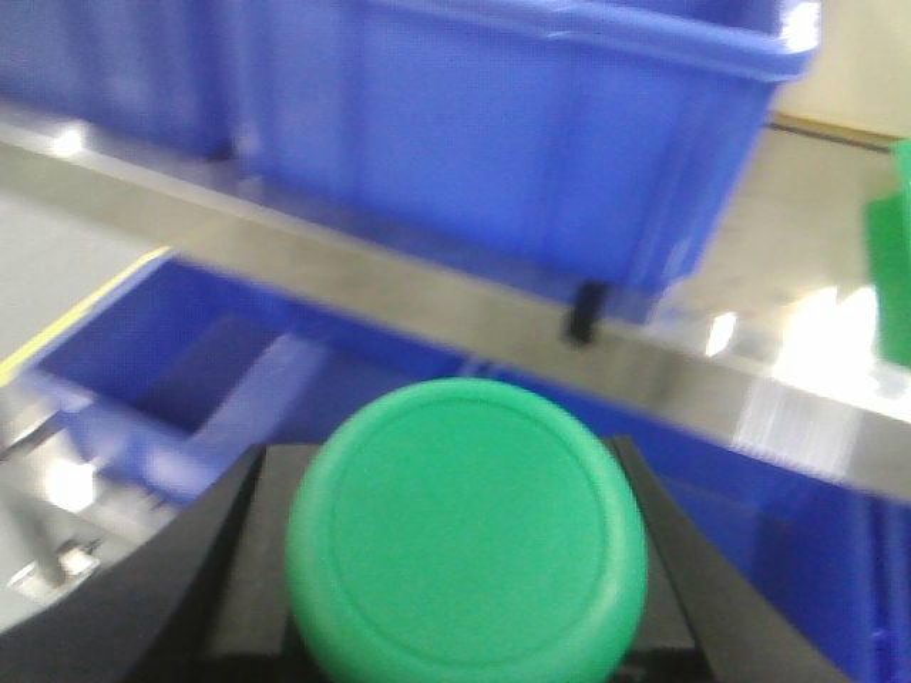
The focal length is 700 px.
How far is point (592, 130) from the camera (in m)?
0.380
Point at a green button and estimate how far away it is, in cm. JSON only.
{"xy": [467, 530], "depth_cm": 8.4}
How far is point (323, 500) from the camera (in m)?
0.085
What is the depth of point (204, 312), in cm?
109.3
